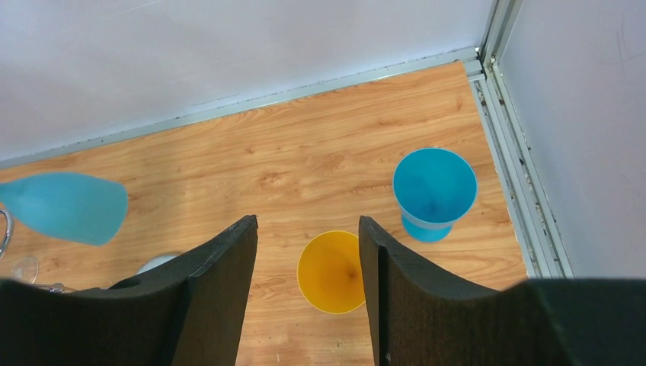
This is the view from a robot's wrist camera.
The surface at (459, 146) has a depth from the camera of 0.509 metres.
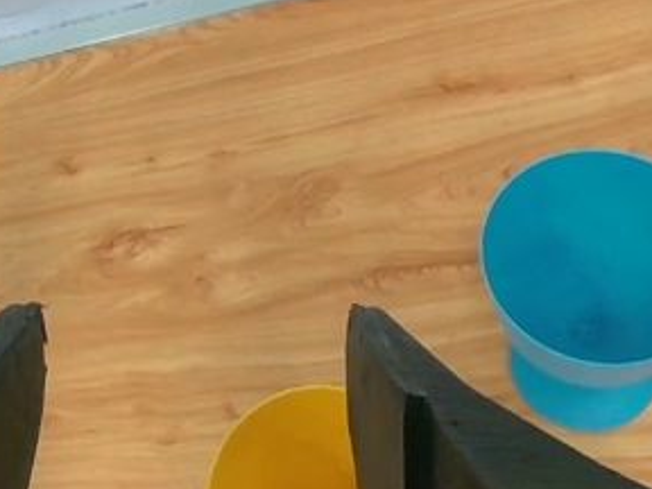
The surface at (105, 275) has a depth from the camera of 0.579 metres.
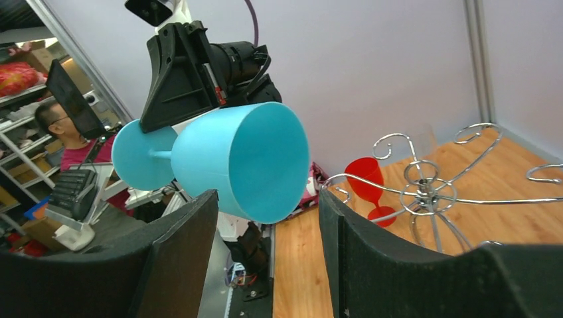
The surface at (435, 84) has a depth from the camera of 0.838 metres.
